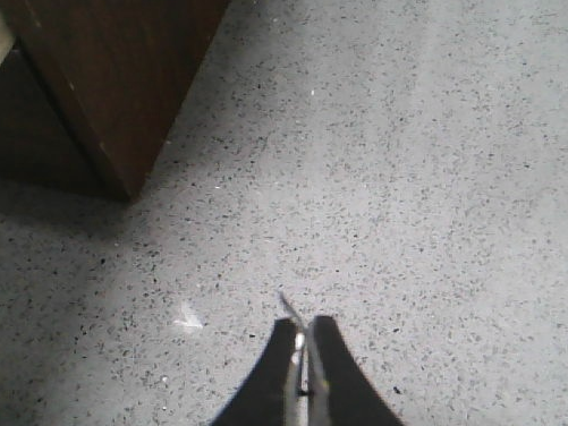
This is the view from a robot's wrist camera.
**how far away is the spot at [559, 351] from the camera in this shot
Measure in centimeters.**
I'd say 26 cm.

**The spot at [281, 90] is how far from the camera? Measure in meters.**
It's about 0.36 m away.

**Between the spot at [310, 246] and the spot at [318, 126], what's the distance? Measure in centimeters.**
Around 8 cm, point to point.

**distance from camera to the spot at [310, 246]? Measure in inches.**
Its depth is about 12 in.

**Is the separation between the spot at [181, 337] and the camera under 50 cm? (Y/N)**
Y.

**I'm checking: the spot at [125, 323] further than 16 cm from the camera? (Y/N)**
Y.

